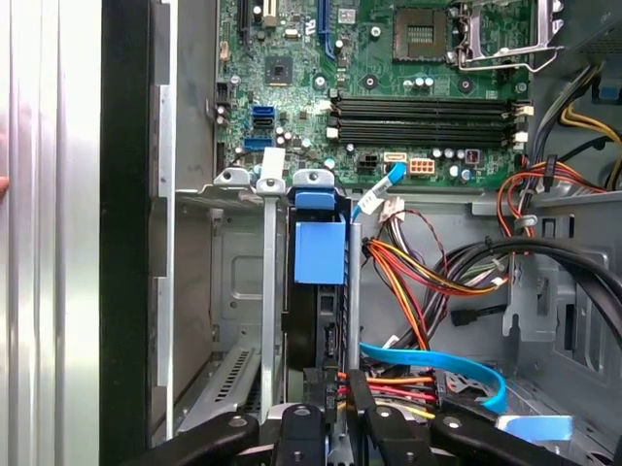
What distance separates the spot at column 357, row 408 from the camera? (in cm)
11.9 cm
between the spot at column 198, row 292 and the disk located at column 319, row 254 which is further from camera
the spot at column 198, row 292
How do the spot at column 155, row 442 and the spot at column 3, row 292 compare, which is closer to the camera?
the spot at column 155, row 442
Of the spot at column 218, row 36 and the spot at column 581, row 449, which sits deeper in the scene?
the spot at column 218, row 36
